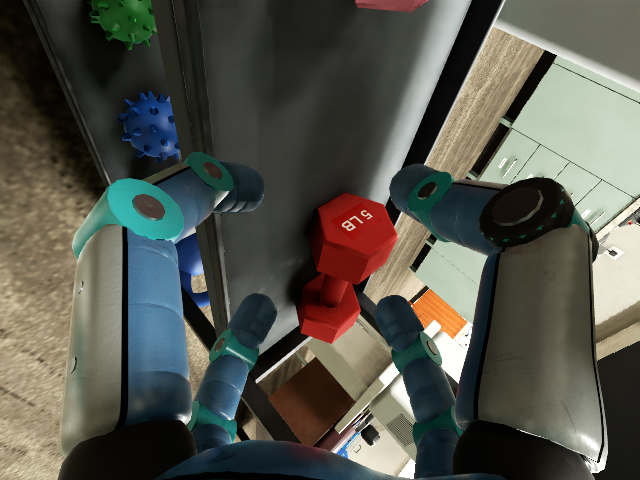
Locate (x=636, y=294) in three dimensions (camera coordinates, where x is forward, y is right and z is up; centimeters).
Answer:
(255.0, 234.2, -40.3)

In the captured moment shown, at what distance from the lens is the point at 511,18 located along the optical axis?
428 mm

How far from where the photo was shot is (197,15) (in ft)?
0.434

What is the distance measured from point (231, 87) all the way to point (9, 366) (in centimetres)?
92.1

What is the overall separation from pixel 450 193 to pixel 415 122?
0.308 metres

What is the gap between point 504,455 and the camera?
40 mm

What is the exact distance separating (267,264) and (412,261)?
3251 millimetres

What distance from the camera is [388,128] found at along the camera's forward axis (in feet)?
1.071

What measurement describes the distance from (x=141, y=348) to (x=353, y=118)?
0.846 ft

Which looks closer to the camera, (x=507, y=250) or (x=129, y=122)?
(x=507, y=250)

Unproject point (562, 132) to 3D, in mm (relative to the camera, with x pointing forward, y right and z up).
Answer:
(1983, 1395, 618)

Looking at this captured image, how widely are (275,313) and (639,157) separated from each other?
94.18 inches

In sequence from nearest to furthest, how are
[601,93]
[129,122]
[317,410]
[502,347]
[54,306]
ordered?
[502,347], [129,122], [54,306], [317,410], [601,93]

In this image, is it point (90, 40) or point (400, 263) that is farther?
point (400, 263)

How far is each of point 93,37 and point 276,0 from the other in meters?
0.326

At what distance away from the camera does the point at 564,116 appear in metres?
1.941

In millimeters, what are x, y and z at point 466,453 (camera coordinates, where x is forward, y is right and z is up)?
(44, 19, -27)

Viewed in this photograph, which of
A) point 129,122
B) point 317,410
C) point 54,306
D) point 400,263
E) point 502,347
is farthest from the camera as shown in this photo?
point 400,263

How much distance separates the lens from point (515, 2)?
0.418 m

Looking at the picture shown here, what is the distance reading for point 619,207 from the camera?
1.948m

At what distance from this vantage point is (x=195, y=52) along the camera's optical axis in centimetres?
14.1

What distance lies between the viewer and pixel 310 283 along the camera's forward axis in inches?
17.42

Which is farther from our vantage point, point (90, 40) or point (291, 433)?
point (291, 433)
